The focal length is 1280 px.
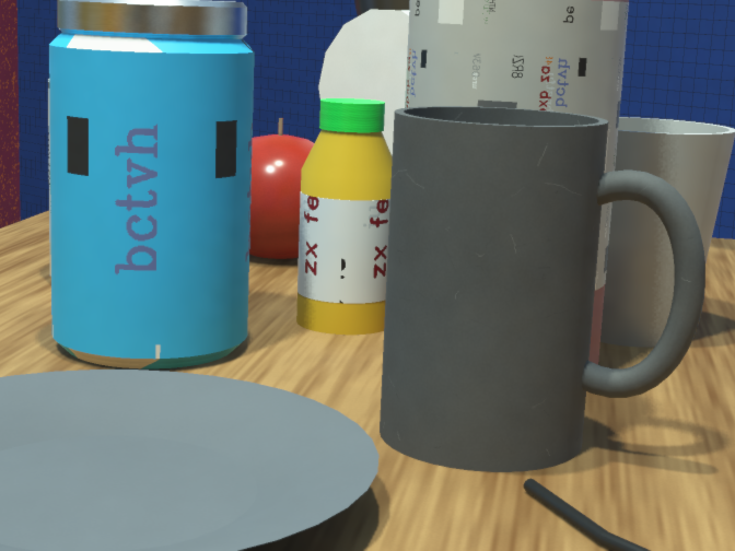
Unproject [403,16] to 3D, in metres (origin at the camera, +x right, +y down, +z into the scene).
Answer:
(0.021, -0.153, 0.758)

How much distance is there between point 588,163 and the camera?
16.46 inches

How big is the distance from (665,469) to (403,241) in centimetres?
11.8

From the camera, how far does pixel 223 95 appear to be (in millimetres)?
512

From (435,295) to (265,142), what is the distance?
0.334 m

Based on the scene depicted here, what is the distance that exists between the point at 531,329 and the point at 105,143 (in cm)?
19.0

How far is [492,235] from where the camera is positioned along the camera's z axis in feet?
1.348

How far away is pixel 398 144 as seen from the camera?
430 millimetres

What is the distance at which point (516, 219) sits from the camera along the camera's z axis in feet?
1.344

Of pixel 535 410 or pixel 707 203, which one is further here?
pixel 707 203

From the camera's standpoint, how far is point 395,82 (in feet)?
2.519

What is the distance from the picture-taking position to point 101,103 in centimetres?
50.0

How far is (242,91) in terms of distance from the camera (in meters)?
0.523

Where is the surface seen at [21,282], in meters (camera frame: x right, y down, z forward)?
(-0.181, 0.004, 0.670)

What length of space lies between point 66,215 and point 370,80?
0.993ft

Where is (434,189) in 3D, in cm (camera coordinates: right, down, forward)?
(2.2, -2.8, 41.6)

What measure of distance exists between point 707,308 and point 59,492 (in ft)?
1.326

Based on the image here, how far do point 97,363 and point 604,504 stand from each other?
0.227 m

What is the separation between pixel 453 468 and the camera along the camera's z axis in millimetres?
429
